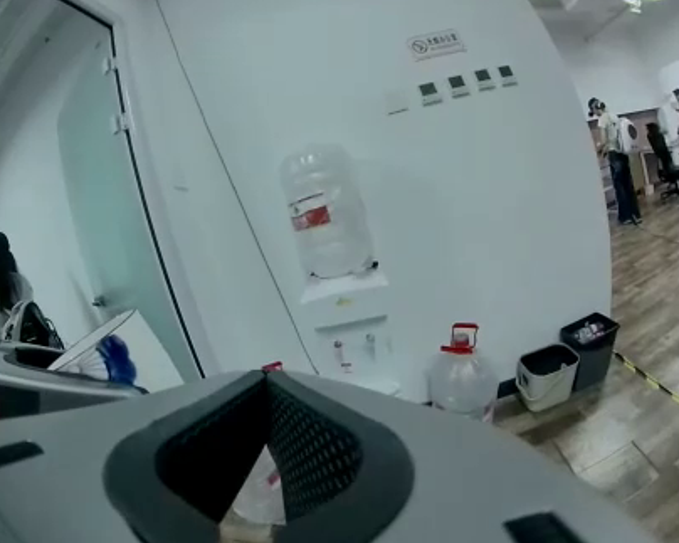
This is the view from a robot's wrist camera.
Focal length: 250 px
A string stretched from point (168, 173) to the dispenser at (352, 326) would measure nine hundred fifty-nine millimetres.
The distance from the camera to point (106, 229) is eight hundred sixty-three millimetres.
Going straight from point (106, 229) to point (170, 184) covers four hundred twenty-six millimetres.
